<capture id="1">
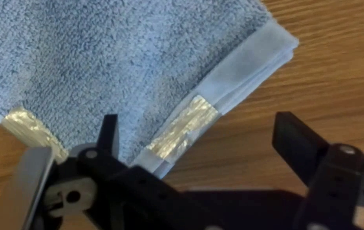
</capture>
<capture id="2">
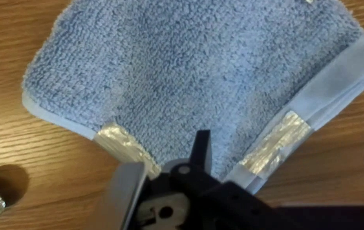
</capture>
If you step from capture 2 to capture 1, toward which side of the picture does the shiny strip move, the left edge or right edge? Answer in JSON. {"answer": "left edge"}
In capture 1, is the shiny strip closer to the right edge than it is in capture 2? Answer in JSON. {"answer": "no"}
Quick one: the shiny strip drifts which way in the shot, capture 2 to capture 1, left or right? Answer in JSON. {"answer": "left"}
